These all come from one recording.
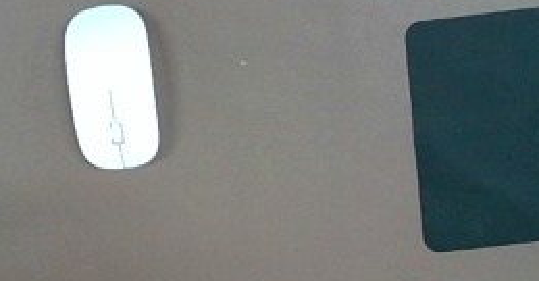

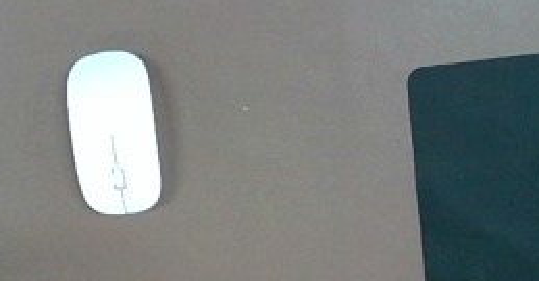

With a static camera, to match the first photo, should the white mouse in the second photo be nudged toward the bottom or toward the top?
Toward the top
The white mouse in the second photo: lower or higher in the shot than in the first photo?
Lower
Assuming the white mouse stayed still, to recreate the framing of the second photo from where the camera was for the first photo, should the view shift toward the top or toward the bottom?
Toward the top
